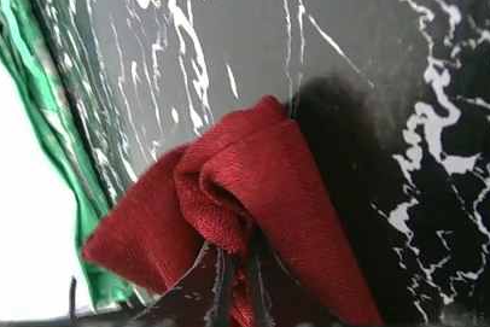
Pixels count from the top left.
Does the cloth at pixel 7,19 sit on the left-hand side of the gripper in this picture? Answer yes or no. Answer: yes
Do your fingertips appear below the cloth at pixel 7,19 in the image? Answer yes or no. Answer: yes
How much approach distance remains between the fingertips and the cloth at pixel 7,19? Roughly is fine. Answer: about 24cm
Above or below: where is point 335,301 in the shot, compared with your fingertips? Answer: below
